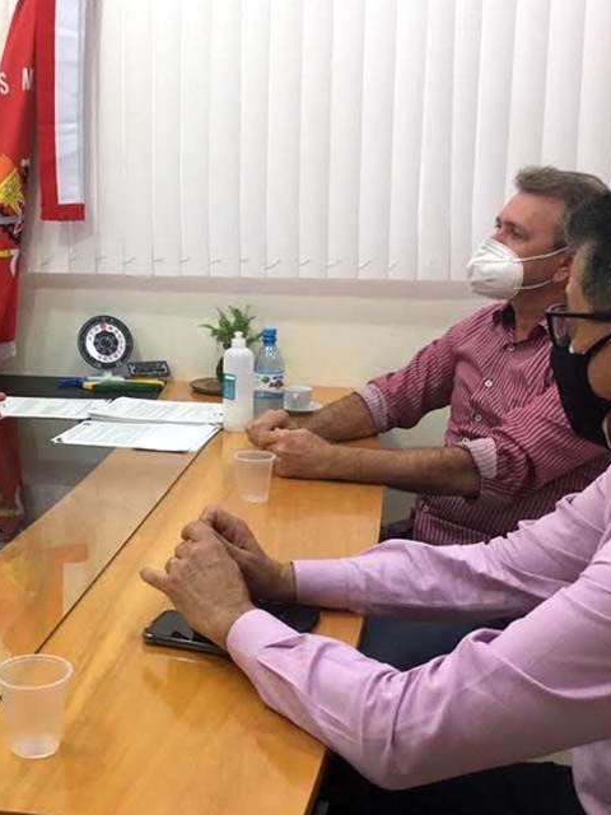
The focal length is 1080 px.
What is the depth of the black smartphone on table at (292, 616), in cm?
129.3
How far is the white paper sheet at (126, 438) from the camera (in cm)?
228.9
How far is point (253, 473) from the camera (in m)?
1.883
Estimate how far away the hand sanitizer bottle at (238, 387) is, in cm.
237.3
